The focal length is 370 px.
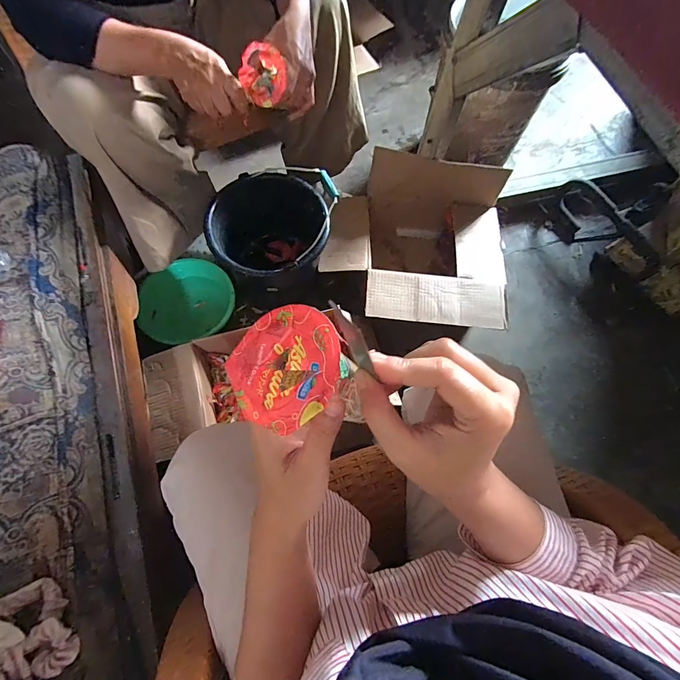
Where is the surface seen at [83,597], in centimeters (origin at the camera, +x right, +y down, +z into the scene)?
(-31.4, 31.7, 43.0)

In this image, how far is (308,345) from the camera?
0.21 metres

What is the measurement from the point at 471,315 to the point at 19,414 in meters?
0.84

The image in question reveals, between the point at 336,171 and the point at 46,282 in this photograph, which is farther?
the point at 336,171

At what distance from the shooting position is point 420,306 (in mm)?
842

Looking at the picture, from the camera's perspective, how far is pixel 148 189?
0.73 meters

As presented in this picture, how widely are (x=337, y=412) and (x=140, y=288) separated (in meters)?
0.82

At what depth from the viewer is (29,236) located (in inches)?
24.23

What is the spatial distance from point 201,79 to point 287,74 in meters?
0.13

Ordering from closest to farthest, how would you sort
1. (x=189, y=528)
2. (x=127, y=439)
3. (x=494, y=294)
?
(x=189, y=528) → (x=127, y=439) → (x=494, y=294)

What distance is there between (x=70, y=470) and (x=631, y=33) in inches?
32.71

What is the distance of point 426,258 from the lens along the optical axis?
1.01m

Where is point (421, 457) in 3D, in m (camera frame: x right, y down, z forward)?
(0.045, 0.065, 0.198)

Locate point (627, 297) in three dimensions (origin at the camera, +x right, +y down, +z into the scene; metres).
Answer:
(0.801, -0.114, 1.040)

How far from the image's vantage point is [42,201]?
652 mm

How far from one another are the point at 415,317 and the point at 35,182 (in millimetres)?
767

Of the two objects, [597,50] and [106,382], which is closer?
[597,50]

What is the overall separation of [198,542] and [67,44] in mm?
827

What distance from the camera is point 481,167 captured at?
89.3 cm

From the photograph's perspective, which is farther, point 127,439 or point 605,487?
point 127,439

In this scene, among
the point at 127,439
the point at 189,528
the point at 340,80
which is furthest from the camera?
the point at 340,80

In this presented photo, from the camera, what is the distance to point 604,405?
0.90 metres

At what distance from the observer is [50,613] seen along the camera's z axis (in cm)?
39.8
